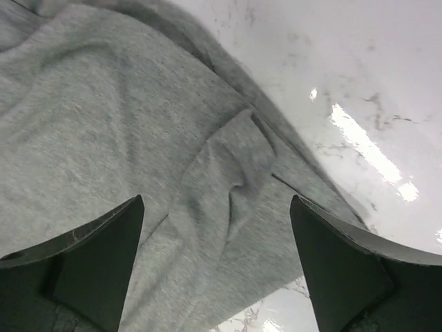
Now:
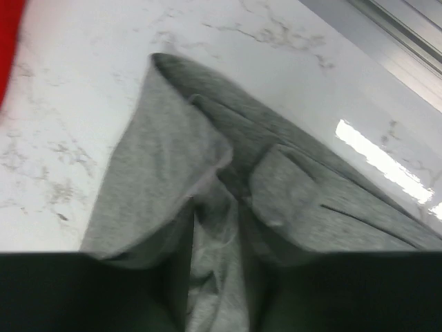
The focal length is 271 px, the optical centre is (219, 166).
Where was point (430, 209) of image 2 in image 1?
out of view
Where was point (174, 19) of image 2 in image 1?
out of view
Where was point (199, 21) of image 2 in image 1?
out of view
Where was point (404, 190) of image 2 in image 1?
out of view
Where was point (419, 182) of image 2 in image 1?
out of view
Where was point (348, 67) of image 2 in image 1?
out of view
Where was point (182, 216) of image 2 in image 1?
on the gripper
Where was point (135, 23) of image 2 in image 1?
out of view
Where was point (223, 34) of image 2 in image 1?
out of view
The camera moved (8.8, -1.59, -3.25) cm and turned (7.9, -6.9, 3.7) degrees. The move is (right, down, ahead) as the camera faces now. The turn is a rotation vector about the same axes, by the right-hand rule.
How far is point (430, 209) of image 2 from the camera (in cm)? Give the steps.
Same point in image 1: out of view, so can't triangulate
Depth ≈ 16.7 cm
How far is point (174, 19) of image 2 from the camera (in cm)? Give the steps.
Same point in image 1: out of view, so can't triangulate
Depth ≈ 19.2 cm
